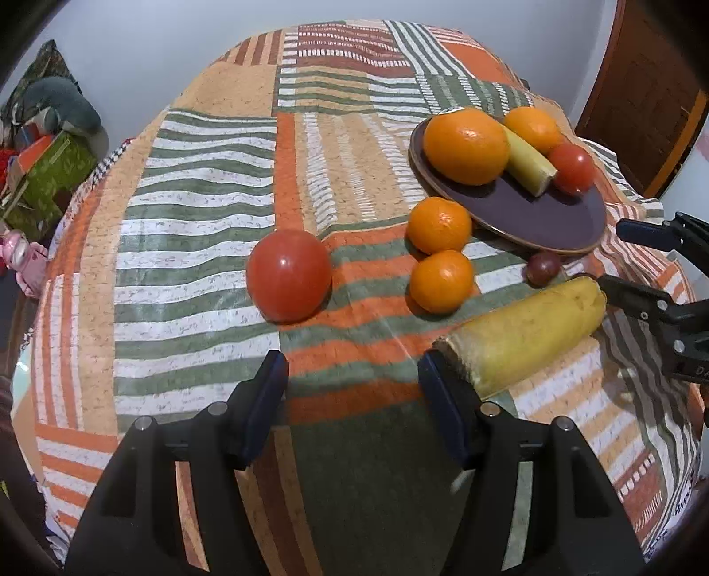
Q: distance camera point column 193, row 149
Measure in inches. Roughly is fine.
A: 7
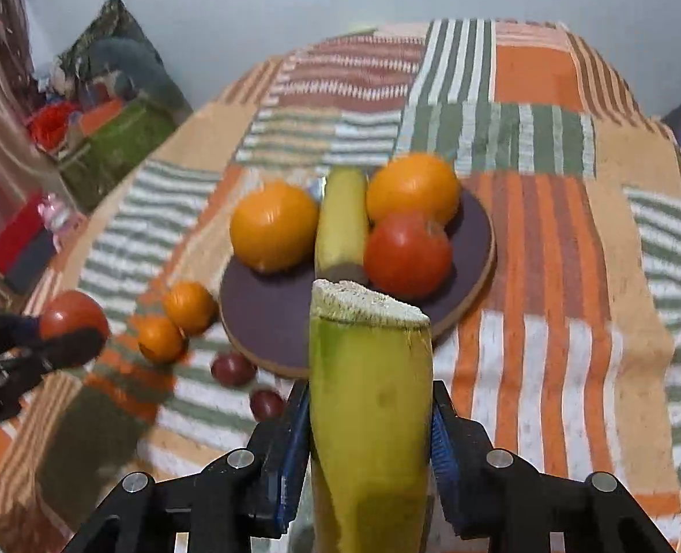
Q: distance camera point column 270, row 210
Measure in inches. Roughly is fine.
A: 9
